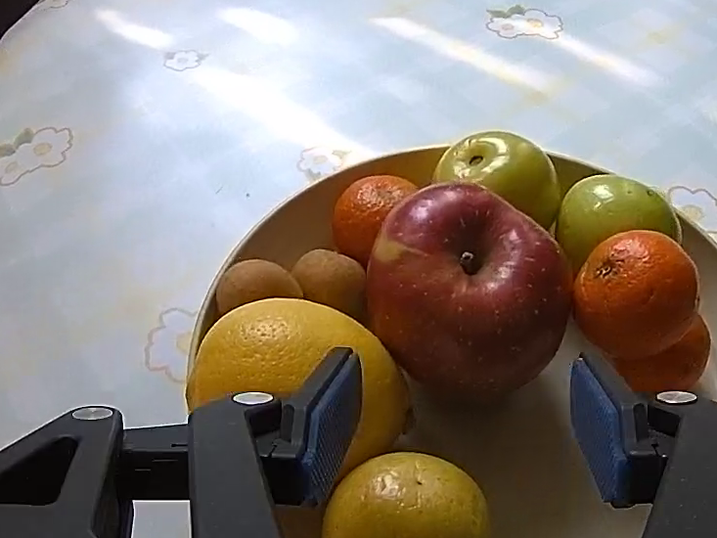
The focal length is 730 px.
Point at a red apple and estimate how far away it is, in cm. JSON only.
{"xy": [467, 283], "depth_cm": 20.0}
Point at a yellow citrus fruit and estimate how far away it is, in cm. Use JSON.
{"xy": [266, 344], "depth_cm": 18.3}
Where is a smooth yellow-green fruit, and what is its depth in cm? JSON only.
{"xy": [407, 508], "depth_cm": 16.7}
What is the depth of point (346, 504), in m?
0.17
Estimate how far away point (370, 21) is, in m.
0.40
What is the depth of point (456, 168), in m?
0.26
